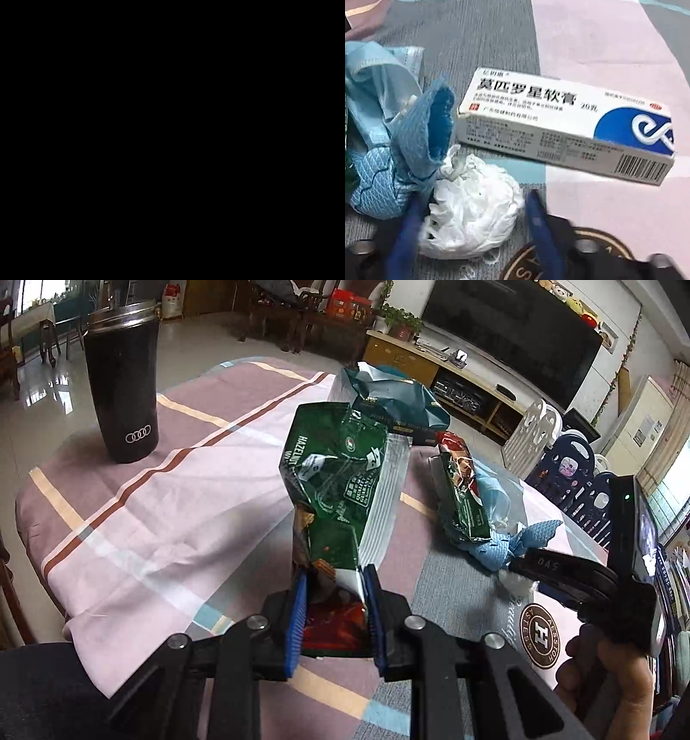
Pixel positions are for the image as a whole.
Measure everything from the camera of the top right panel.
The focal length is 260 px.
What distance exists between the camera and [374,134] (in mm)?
130

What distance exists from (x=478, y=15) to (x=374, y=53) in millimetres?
124

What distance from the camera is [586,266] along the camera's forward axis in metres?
0.07

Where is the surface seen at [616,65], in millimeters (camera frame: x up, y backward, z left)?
(59, -198, -83)

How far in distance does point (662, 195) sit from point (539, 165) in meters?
0.08

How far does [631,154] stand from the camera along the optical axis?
141 mm

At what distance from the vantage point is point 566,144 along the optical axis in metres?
0.14

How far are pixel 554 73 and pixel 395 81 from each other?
0.373 ft

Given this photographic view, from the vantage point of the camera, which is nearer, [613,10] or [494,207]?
[494,207]

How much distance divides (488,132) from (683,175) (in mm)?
136

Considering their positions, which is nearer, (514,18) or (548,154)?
(548,154)

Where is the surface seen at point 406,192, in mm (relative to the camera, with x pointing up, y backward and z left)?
(-25, -112, 51)

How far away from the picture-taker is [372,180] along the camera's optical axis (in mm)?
116

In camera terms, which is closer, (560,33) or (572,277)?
(572,277)

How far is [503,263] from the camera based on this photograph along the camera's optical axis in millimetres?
128

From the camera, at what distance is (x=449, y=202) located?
11.5 centimetres

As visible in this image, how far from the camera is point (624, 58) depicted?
203 mm
